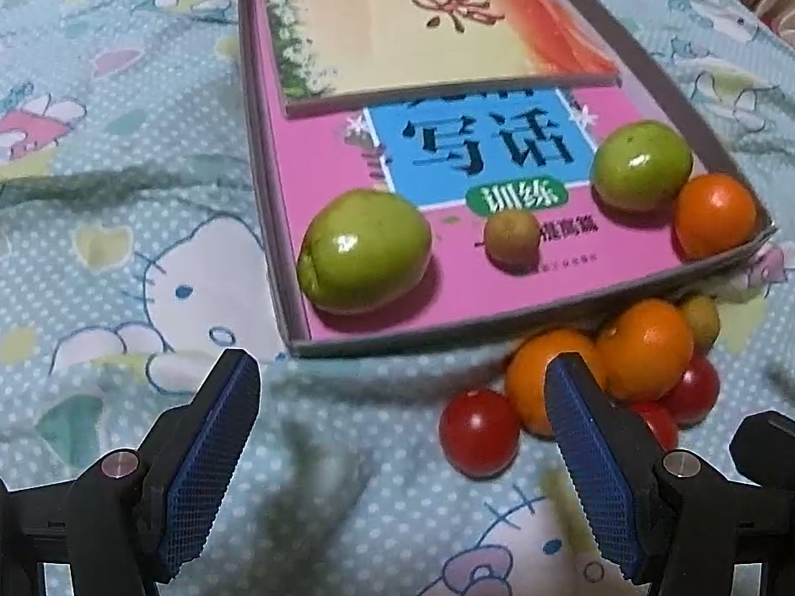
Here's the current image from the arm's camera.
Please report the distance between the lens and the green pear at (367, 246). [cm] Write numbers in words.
seventeen centimetres

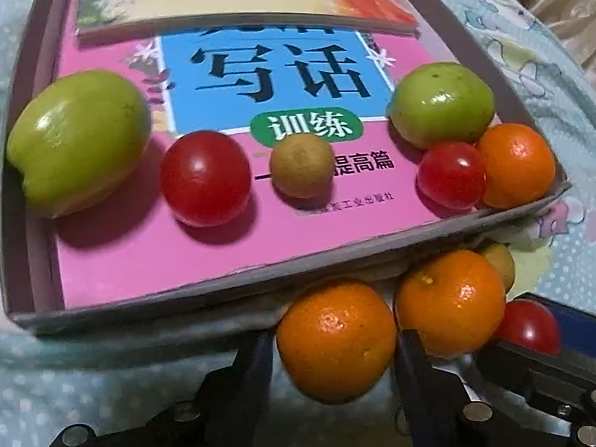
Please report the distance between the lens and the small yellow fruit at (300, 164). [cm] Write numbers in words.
twelve centimetres

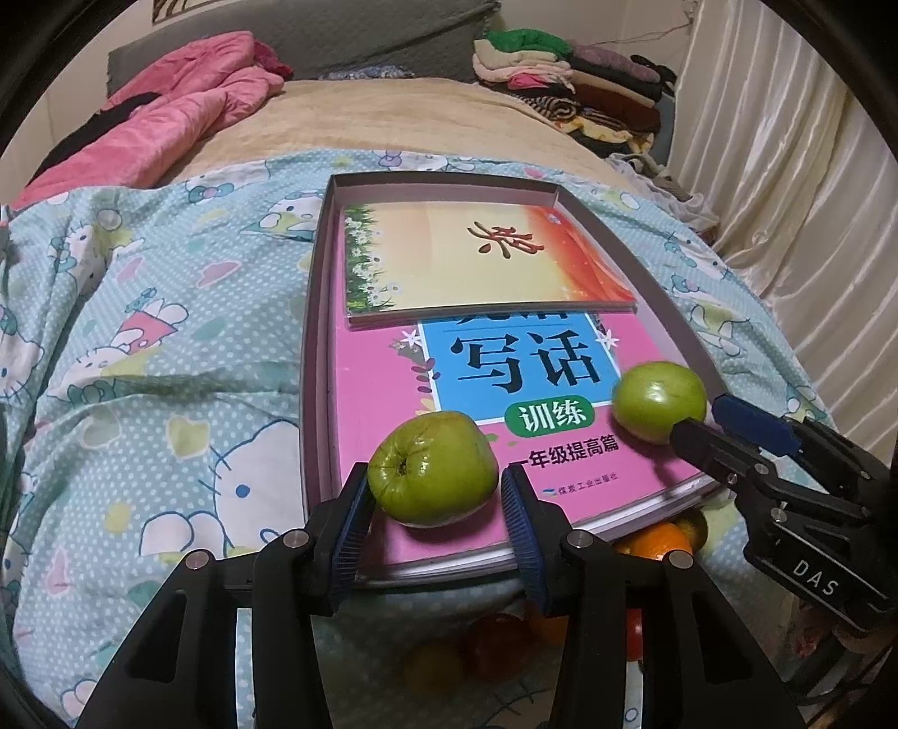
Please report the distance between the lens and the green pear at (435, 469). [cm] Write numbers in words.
ten centimetres

